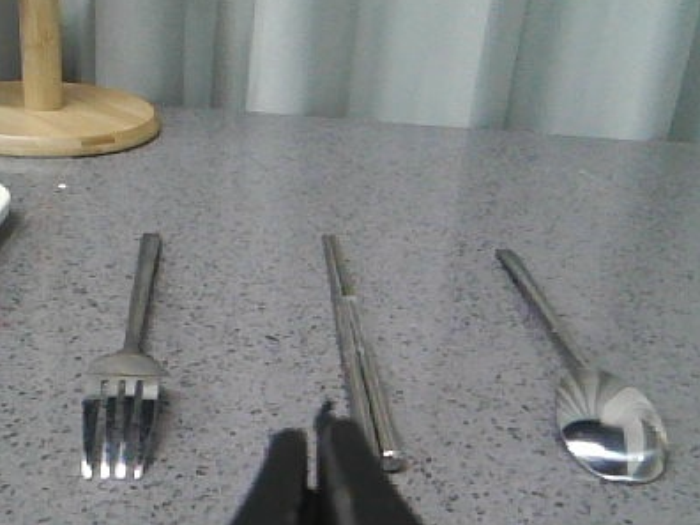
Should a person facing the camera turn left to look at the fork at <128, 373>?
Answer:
no
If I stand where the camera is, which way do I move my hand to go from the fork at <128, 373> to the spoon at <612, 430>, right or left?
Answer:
right
